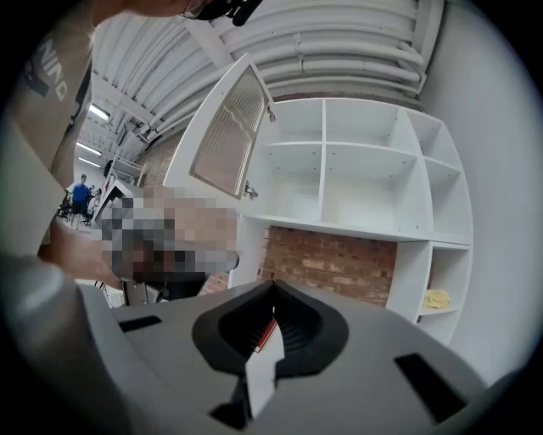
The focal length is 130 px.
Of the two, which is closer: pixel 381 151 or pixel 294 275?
pixel 381 151

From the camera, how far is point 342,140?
654 mm

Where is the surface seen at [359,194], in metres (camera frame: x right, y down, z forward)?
(0.430, -0.122, 0.582)

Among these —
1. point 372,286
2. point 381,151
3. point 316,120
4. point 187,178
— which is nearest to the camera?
point 187,178

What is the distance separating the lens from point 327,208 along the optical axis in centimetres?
62.3

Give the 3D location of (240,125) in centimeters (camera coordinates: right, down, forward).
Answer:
(-12.4, -33.0, 39.1)

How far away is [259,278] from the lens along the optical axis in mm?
736

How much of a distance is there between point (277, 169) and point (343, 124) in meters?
0.468

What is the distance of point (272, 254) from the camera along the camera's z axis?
0.738m

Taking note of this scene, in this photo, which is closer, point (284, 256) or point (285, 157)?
point (285, 157)

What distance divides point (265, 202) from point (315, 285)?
1.697 feet

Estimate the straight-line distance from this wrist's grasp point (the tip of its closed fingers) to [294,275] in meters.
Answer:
0.642

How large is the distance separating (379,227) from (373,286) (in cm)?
32.1

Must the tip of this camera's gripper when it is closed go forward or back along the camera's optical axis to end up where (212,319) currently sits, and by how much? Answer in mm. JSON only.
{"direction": "back", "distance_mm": 61}

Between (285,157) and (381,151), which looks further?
(285,157)

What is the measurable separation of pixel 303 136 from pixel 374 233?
70.3 cm

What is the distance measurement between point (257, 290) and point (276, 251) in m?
0.664

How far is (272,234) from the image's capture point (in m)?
0.759

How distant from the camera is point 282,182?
72.1cm

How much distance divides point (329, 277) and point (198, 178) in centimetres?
72.0

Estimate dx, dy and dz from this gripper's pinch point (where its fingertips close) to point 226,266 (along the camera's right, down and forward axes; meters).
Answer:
(-0.049, 0.003, 0.032)

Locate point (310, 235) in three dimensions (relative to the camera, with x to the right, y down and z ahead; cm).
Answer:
(19.8, 9.9, 69.0)

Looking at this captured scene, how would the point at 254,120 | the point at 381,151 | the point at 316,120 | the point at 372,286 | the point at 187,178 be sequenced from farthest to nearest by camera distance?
1. the point at 316,120
2. the point at 372,286
3. the point at 254,120
4. the point at 381,151
5. the point at 187,178

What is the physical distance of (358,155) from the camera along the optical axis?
44.2 centimetres

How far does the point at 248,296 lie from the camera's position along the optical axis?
0.240 feet

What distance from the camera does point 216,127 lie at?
304 mm

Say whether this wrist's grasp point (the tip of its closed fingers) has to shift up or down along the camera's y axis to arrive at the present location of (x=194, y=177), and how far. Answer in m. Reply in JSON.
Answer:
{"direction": "up", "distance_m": 0.150}
